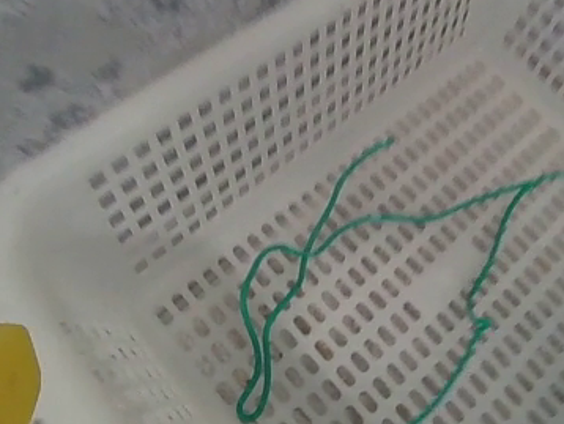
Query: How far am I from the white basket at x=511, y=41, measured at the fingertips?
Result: 34.7 centimetres from the fingertips.
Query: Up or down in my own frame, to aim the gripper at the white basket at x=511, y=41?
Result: Move the gripper down.
